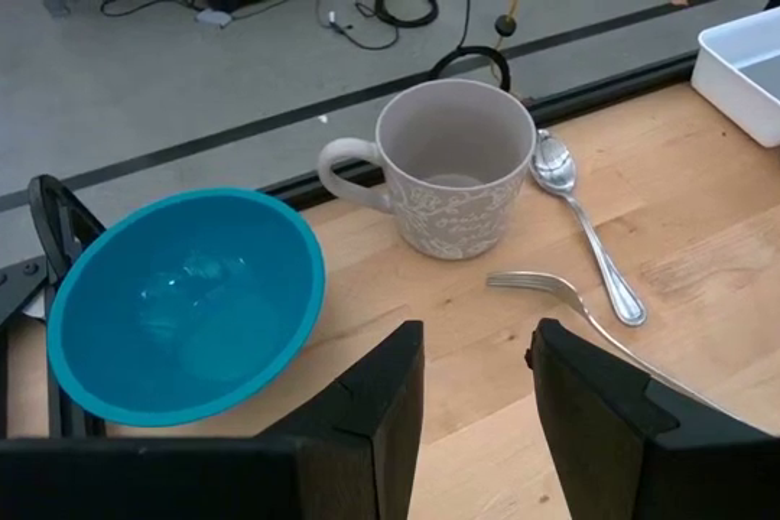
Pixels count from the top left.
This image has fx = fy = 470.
find the forward offset of the fork from the fingertips along the gripper's axis
Tell me briefly.
Around 210 millimetres forward.
how far is the blue bowl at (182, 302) off the gripper centerline, left or right? Tell me briefly.
From here, 179 millimetres left.
how far till the fingertips are even with the blue bowl
Tell me briefly.
Still 191 millimetres.
how far is the fork off the gripper centerline, left or right? Tell me briefly.
84 millimetres right to line up with the fork.
